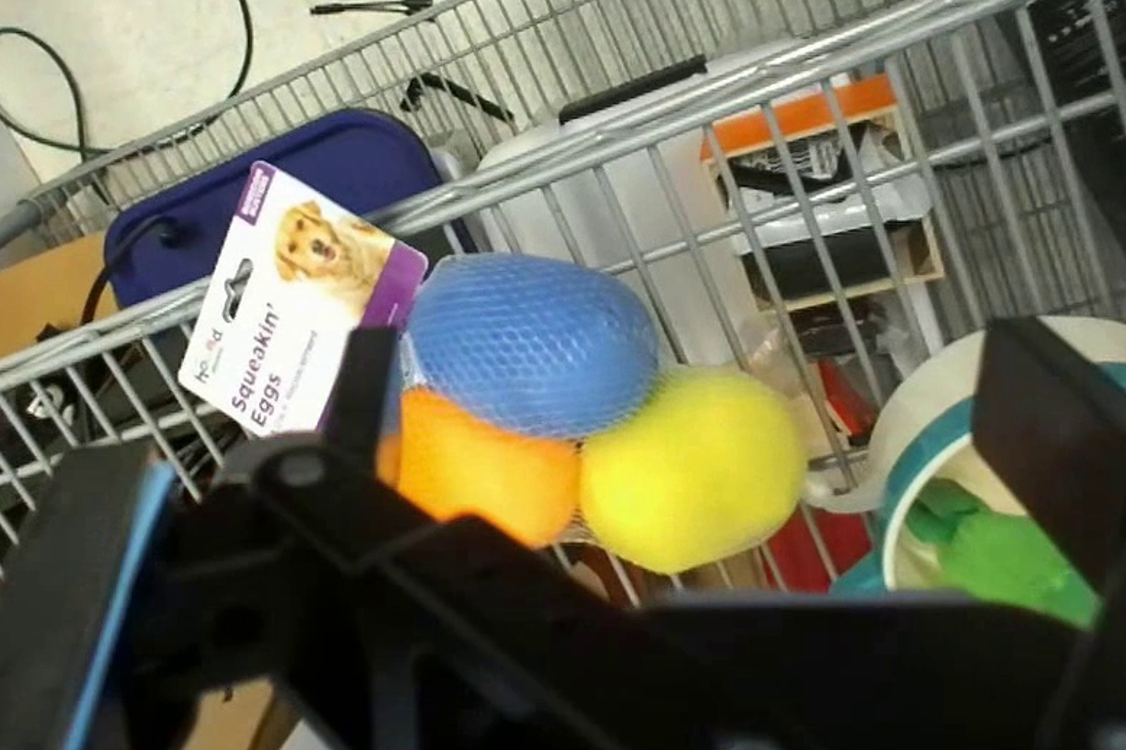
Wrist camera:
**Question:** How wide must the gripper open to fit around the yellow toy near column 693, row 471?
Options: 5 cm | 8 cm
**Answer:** 8 cm

